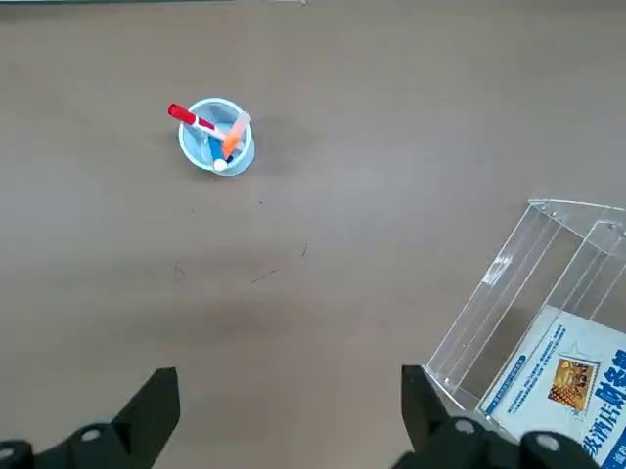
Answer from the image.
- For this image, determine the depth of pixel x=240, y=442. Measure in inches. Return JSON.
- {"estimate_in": 23.3}
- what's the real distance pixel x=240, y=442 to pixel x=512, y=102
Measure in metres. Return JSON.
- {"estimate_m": 0.680}
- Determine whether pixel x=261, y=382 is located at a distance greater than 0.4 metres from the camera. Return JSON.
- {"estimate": true}
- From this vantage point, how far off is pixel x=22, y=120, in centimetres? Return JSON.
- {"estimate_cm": 55.4}
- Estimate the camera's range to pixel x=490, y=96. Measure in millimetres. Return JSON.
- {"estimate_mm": 579}
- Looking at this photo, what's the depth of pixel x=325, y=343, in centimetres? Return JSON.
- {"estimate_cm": 59.1}
